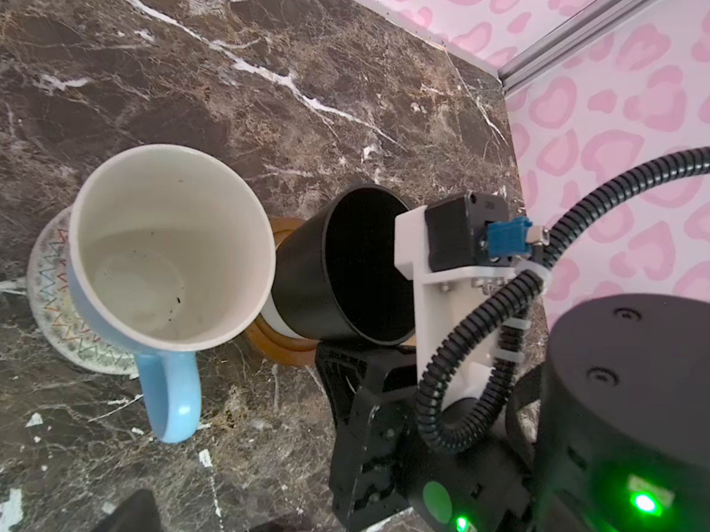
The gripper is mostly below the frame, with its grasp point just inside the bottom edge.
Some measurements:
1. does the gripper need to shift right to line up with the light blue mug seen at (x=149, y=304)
No.
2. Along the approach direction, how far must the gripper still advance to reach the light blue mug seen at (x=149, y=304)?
Looks like 6.3 inches.
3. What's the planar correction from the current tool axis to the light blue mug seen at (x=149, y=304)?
Move 4.8 inches to the left and 1.4 inches down.
